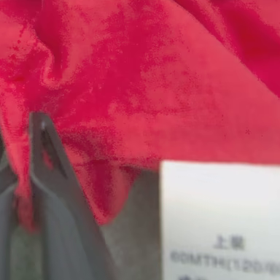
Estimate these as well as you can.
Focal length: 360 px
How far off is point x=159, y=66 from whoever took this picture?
Looks like 9.1 cm.
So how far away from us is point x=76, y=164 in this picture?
It's 9.2 cm away.
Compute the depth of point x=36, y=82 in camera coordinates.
The depth is 9.4 cm.
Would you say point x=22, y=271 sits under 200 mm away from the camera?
Yep.
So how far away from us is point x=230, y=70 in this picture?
9.3 cm.
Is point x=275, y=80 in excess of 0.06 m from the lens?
Yep.
